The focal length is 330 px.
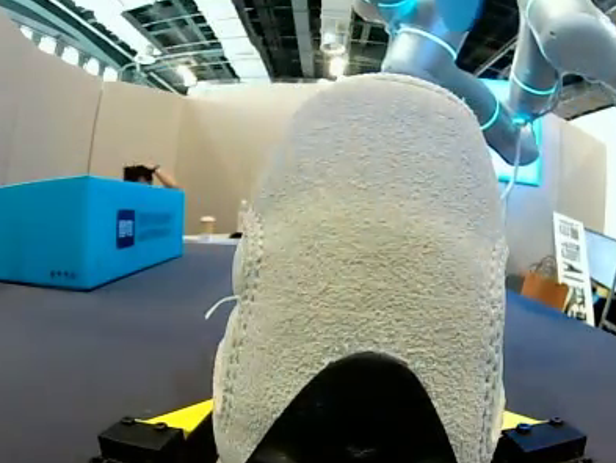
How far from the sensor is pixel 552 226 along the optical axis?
197.5 cm

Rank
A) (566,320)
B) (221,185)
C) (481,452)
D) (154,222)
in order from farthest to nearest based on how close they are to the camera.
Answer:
(221,185), (154,222), (566,320), (481,452)

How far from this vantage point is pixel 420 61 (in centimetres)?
44.3

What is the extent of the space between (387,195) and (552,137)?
2.756 metres

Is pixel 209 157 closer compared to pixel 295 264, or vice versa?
pixel 295 264

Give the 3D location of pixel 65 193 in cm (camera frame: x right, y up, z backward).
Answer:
(-30.7, 5.9, -33.5)

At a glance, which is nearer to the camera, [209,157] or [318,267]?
[318,267]

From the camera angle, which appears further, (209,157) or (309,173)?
(209,157)

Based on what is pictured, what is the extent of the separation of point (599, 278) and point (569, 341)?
7.775 feet

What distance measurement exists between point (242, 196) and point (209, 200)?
28.8 centimetres

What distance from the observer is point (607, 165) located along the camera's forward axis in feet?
6.992

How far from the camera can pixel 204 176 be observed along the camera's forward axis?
8.417ft

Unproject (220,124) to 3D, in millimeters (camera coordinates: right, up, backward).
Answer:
(-718, 873, -2540)

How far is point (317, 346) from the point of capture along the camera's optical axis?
2.46 inches

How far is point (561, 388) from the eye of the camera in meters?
0.158

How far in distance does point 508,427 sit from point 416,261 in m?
0.057

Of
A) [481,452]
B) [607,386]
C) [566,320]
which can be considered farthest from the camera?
[566,320]

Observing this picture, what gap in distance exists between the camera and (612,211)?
2.067m

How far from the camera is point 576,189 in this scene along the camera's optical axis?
203.1 centimetres

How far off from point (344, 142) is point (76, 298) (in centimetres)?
37.9

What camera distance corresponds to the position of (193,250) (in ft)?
2.668

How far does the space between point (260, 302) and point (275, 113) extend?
8.408 ft

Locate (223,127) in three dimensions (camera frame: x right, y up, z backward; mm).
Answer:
(-688, 842, -2533)
